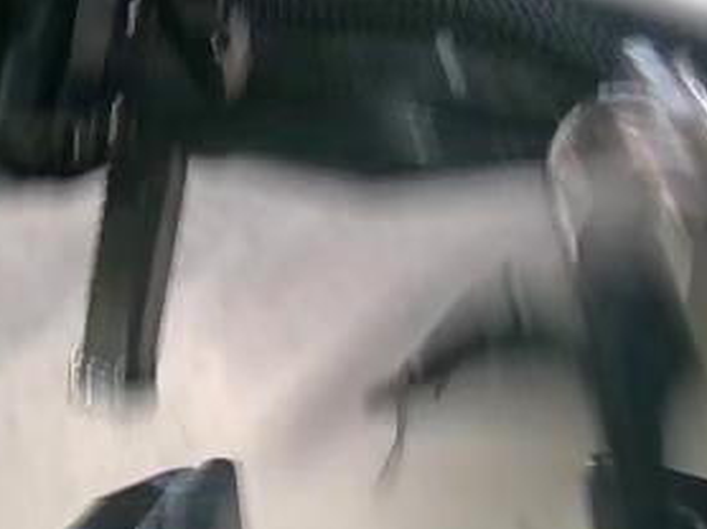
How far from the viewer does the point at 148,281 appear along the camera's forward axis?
0.507 ft

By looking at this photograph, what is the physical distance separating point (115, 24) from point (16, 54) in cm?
1.3

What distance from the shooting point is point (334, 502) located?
0.169 m

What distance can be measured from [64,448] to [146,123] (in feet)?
0.333

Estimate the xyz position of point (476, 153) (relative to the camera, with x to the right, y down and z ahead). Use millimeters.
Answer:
(14, -13, 121)

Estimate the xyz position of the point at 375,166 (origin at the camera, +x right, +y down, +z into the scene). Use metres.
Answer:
(0.003, -0.012, 0.128)

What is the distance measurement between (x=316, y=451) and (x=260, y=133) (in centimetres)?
6.8

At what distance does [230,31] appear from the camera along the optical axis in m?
0.128

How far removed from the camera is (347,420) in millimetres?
178

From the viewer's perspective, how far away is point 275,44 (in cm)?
12.9

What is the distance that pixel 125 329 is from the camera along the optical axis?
15.9 centimetres

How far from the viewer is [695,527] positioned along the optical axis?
0.250ft

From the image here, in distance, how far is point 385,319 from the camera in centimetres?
18.6

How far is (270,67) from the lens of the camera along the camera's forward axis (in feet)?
0.424

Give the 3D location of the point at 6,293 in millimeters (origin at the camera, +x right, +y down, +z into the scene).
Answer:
(-86, 7, 245)

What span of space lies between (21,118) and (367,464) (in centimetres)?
8.1
